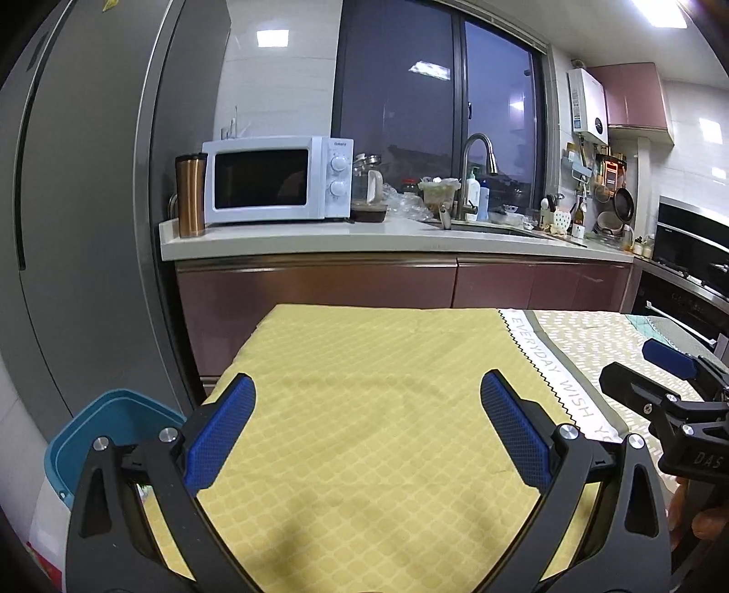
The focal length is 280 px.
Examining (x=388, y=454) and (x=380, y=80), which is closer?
(x=388, y=454)

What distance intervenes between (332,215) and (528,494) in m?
0.798

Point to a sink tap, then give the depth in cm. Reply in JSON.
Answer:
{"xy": [464, 169], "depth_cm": 114.9}

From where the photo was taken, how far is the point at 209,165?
639mm

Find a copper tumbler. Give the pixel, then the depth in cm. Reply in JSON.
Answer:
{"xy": [189, 193], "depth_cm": 52.8}

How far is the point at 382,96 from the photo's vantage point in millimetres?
1109

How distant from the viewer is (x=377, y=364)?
0.988 ft

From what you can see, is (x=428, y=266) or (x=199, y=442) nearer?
(x=199, y=442)

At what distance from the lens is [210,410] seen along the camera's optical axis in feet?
0.261

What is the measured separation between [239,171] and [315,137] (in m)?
0.236

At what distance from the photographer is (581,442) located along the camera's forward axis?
0.054 m

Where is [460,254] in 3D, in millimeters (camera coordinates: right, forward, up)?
(262, 730, 106)

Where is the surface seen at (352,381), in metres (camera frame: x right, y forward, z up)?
(-0.013, 0.270, -0.089)

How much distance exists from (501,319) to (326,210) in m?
0.583

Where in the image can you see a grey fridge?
[81,228]

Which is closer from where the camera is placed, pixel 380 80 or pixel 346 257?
pixel 346 257

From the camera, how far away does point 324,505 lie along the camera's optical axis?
14.1 centimetres

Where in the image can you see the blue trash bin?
(98, 431)

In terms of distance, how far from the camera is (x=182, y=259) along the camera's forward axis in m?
0.541

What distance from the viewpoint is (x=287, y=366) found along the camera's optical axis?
0.284m

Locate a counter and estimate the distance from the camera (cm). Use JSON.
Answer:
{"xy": [387, 239], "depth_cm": 65.9}

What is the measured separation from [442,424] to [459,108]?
1559mm

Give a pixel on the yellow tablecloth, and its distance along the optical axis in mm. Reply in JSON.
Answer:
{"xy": [373, 411], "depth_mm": 234}
